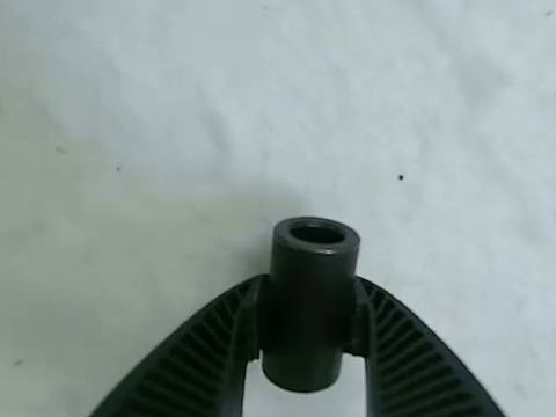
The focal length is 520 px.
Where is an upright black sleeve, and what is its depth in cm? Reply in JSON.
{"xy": [314, 272], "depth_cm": 11.1}
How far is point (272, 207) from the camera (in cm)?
12.7
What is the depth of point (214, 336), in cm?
10.7
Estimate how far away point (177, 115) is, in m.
0.123
